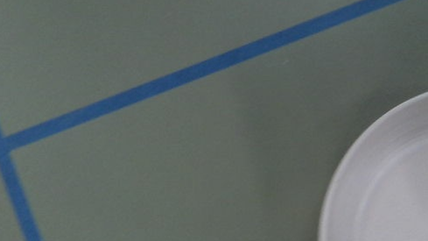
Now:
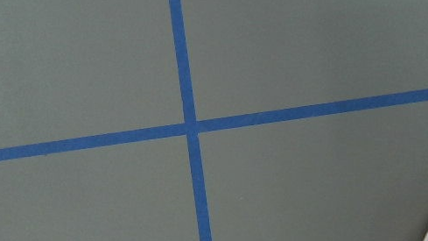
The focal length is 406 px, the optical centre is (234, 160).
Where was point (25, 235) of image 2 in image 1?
out of view
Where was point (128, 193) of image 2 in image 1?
out of view
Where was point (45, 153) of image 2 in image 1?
out of view
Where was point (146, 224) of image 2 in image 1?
out of view
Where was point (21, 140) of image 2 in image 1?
out of view
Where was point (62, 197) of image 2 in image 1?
out of view
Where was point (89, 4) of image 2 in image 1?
out of view
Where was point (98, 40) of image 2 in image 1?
out of view
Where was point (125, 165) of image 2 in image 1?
out of view
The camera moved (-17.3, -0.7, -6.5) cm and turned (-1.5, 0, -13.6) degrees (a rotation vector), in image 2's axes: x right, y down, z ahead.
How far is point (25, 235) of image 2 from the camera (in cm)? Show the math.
In image 1: out of view, so can't triangulate
Depth by eye ≈ 33.6 cm
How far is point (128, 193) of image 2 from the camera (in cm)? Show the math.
In image 1: out of view, so can't triangulate
Depth by eye ≈ 33.8 cm
